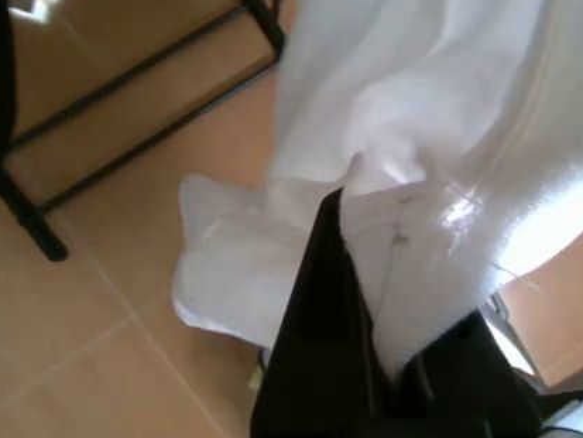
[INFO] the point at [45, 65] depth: 1.18 m
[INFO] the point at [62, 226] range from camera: 1.19 m
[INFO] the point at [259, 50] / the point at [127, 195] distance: 0.50 m
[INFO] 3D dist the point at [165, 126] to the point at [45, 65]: 0.31 m
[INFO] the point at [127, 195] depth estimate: 1.20 m
